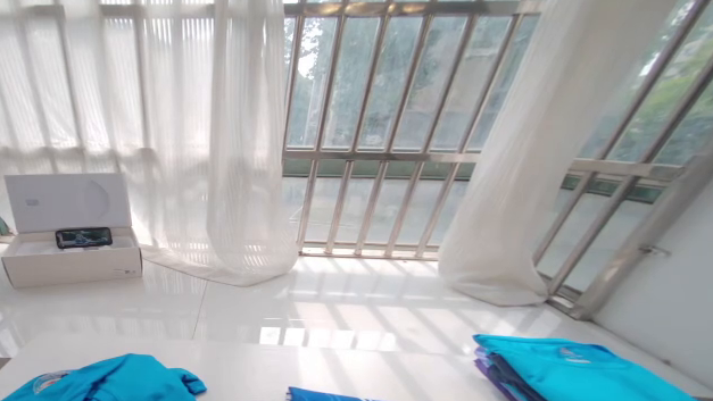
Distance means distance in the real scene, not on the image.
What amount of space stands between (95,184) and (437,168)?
3.430 feet

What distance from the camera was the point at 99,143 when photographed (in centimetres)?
93.5

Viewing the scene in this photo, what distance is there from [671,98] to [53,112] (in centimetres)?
139.0

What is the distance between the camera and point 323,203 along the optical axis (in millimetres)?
1203

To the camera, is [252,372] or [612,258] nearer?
[612,258]

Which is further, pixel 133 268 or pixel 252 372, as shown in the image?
pixel 252 372

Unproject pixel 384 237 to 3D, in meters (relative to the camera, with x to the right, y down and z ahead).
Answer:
(0.090, 0.162, 1.303)

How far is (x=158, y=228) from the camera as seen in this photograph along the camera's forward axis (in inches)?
41.32

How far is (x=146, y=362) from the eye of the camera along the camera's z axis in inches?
14.75

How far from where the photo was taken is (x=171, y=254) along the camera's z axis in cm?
103.8

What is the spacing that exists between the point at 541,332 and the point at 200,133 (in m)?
1.094

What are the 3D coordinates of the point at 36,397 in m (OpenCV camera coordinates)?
(-0.378, 0.312, 0.277)

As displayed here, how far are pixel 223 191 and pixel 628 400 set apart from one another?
3.003ft

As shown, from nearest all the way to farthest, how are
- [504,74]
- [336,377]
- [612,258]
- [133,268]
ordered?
[336,377] < [133,268] < [612,258] < [504,74]

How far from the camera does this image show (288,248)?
1.076 m

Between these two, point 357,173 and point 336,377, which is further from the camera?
point 357,173

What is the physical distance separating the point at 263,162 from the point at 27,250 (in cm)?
76.5

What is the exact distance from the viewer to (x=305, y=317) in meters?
0.780

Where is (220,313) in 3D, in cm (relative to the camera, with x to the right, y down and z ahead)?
(-45.3, 51.9, 114.4)

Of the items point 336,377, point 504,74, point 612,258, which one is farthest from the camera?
point 504,74

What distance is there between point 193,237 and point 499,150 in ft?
2.773

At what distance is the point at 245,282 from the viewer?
3.018 ft

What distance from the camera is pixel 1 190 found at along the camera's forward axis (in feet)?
2.852
